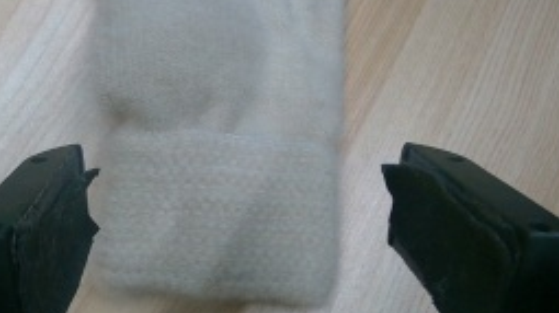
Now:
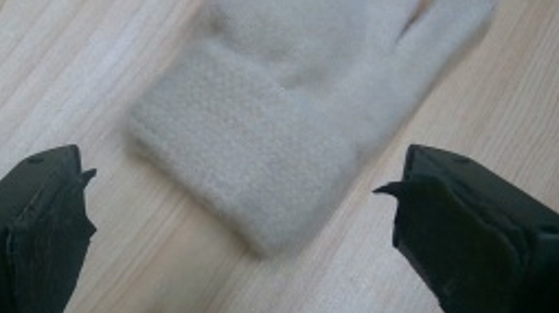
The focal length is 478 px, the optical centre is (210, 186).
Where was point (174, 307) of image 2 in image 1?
out of view
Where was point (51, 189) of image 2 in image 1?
on the gripper
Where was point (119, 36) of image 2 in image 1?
[22, 54]
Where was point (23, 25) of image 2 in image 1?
out of view
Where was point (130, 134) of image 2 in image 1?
hidden
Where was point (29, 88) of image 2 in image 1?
out of view
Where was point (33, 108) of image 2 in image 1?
out of view
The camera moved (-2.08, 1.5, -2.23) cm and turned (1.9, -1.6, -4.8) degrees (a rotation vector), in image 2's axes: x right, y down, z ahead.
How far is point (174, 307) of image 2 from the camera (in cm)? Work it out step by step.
Same point in image 1: out of view, so can't triangulate
Depth by eye: about 16.5 cm
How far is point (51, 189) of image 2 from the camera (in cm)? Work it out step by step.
Same point in image 1: it moves with the camera, so can't triangulate
Depth by eye: about 8.6 cm
